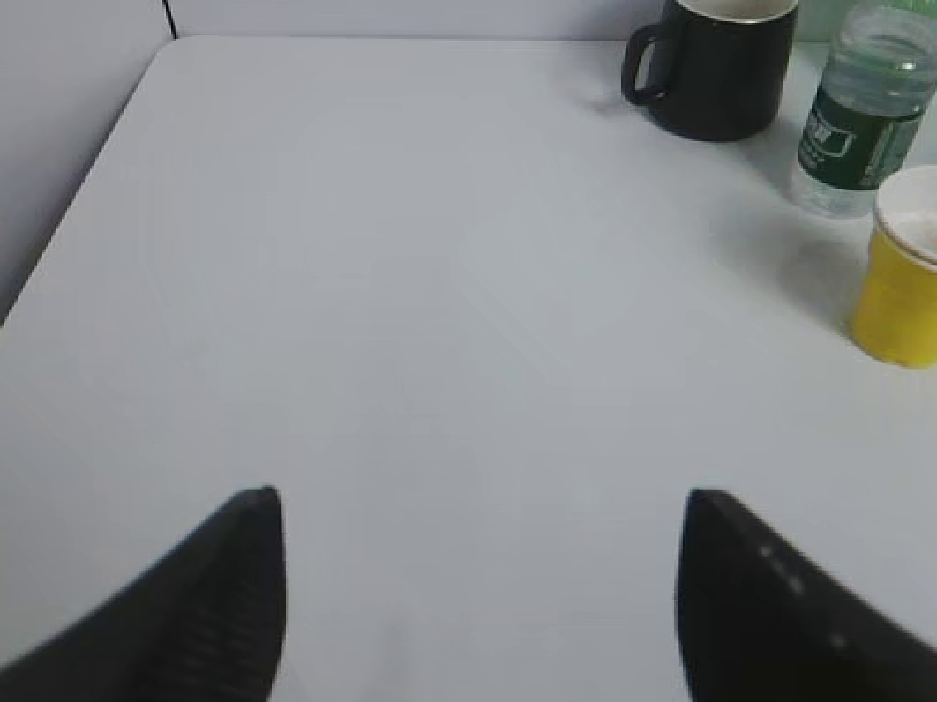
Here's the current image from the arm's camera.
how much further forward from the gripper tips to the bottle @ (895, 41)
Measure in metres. 0.379
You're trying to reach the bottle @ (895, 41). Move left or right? right
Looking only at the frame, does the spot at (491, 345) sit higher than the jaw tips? yes
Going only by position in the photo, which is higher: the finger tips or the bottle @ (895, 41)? the bottle @ (895, 41)
